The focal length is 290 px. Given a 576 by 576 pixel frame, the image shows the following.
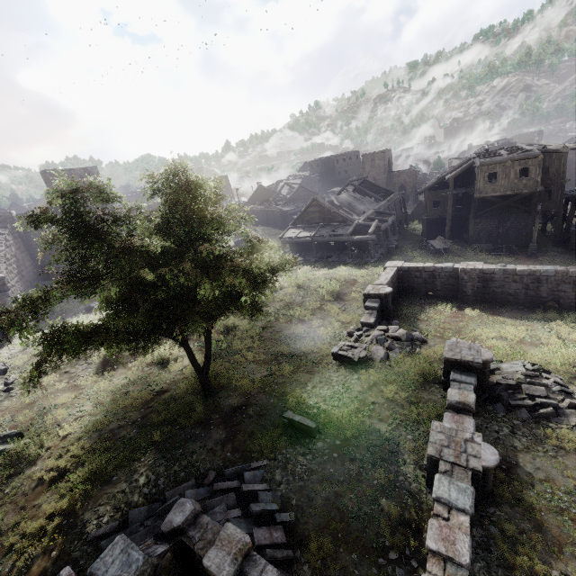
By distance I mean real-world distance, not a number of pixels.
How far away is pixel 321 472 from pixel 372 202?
32.9m

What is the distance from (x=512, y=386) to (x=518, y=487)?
437 centimetres

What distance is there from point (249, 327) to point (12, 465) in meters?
11.6

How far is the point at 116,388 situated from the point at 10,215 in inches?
1076

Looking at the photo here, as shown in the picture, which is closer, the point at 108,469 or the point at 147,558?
the point at 147,558

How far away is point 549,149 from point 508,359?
24.9 m

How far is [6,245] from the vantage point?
86.4 feet

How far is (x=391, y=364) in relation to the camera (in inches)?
549

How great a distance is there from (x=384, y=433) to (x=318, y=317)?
1003 centimetres

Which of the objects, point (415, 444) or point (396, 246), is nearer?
point (415, 444)

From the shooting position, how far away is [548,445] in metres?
9.34

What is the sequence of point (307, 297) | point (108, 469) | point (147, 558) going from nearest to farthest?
point (147, 558), point (108, 469), point (307, 297)

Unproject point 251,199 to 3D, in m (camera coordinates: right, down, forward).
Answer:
(-7.29, -17.74, 57.62)

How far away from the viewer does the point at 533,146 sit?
30078 millimetres

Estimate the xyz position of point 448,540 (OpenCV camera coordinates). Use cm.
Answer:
(344, 540, 616)

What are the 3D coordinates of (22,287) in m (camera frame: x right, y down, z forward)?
(-24.10, -0.04, 26.09)

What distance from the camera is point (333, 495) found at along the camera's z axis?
8586mm

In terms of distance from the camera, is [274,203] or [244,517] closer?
[244,517]

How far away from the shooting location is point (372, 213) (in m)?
33.2

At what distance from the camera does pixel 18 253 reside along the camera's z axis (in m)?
28.1

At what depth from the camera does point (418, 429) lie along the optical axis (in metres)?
10.4

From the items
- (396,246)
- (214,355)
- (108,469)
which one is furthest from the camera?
(396,246)

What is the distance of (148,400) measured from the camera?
1346cm
